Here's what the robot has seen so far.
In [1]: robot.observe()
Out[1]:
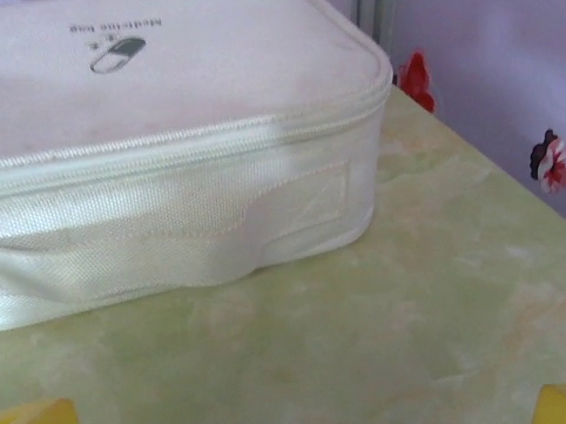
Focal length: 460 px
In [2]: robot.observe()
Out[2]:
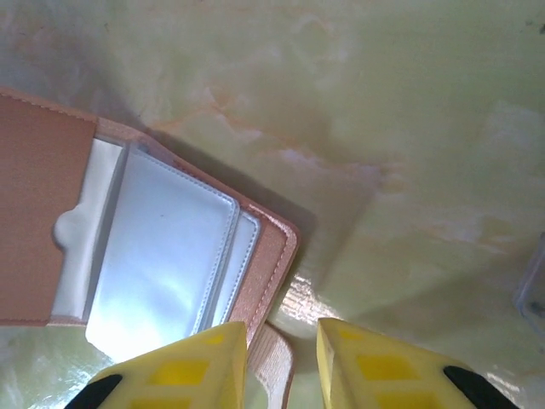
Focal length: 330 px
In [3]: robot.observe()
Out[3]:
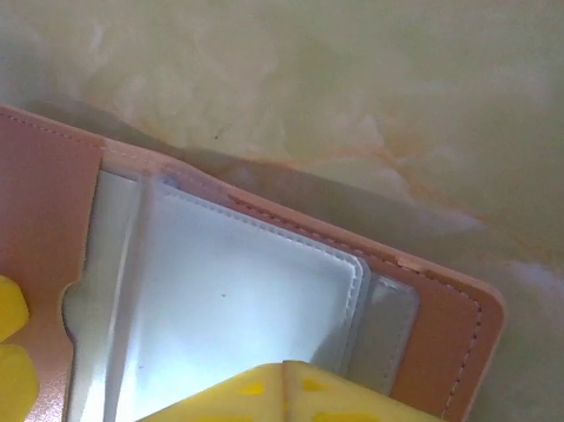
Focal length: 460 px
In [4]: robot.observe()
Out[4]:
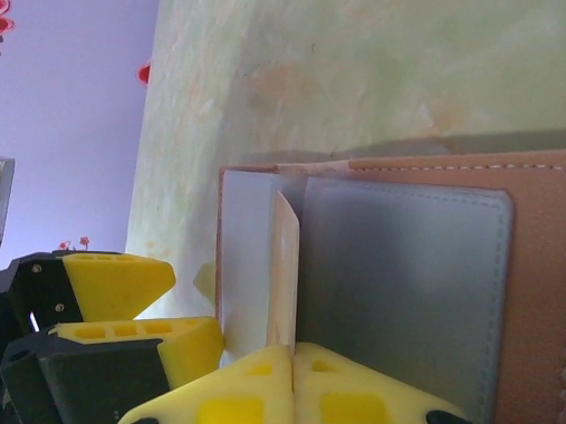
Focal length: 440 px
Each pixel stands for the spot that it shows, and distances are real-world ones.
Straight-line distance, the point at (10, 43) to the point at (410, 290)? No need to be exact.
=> 609 mm
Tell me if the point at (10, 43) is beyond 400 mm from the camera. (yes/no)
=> yes
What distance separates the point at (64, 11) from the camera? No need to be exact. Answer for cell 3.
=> 128 mm
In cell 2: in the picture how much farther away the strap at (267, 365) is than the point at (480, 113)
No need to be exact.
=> 41 mm
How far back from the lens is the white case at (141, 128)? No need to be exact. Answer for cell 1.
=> 186 mm
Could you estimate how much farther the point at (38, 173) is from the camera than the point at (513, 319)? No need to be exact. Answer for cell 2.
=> 46 mm
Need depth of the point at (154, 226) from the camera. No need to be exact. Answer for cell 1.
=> 203 mm
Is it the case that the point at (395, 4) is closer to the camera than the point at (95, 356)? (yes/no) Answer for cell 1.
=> no
